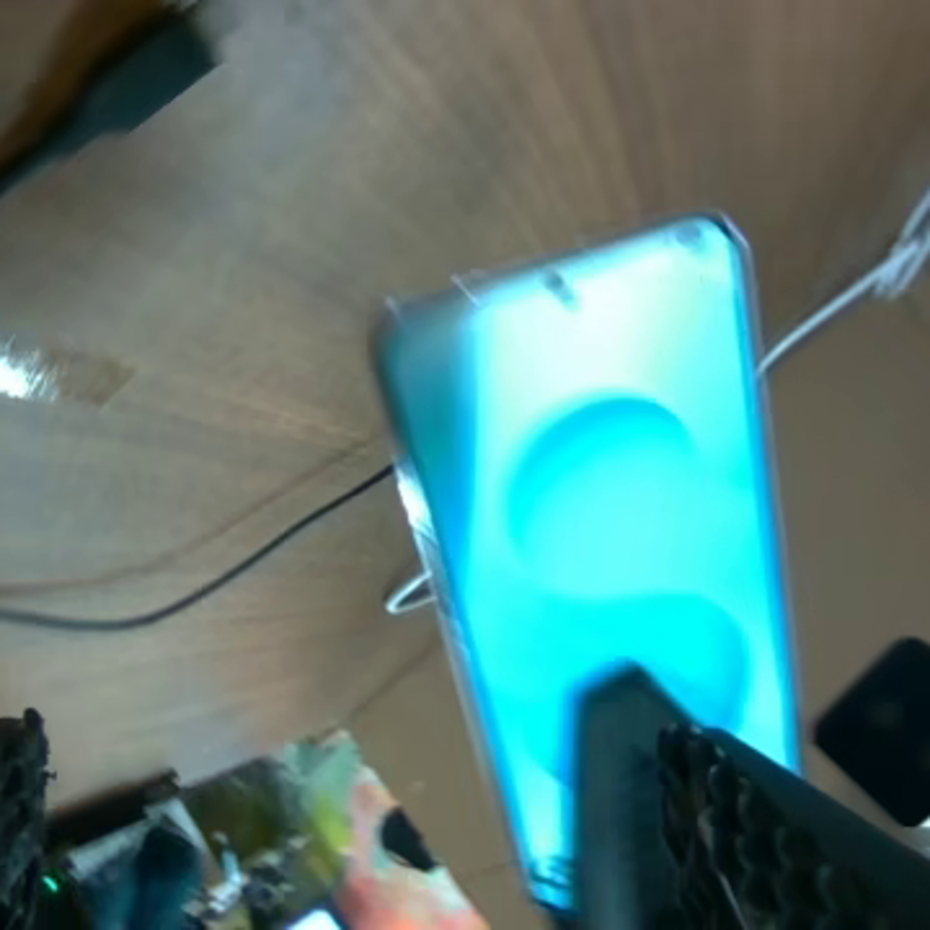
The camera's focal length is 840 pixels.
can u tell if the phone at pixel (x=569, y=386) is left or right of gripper right
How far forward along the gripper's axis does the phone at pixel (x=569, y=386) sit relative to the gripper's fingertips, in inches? 2.8 inches
